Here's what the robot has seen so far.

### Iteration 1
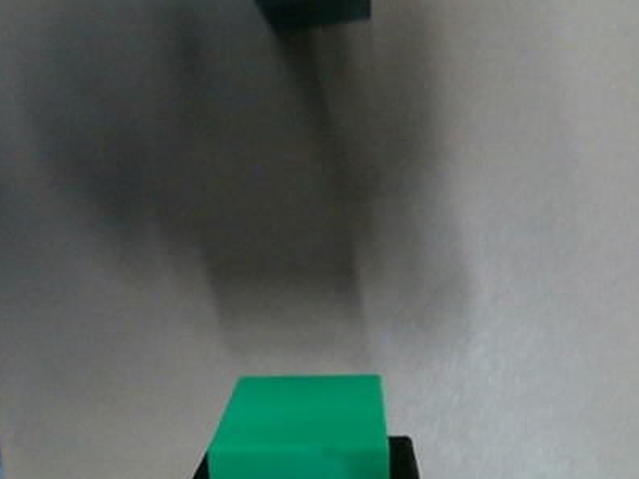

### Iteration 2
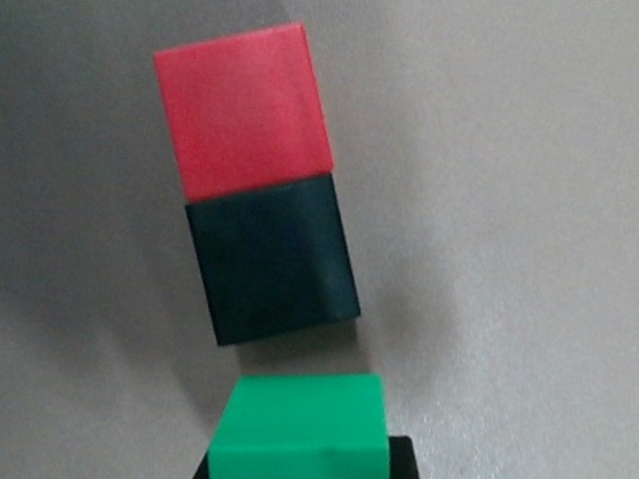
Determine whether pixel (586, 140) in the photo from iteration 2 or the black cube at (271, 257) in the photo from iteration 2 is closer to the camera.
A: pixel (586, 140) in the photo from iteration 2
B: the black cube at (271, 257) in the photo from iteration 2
B: the black cube at (271, 257) in the photo from iteration 2
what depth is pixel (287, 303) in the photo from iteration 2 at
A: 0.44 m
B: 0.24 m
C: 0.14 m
C: 0.14 m
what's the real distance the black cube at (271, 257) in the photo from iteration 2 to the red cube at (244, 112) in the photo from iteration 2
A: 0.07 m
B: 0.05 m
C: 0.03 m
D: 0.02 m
C: 0.03 m
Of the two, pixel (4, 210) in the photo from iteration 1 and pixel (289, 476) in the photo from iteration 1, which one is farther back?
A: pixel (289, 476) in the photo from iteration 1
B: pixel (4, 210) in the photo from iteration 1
B: pixel (4, 210) in the photo from iteration 1
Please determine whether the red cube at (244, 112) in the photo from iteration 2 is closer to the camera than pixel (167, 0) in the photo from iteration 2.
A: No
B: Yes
B: Yes
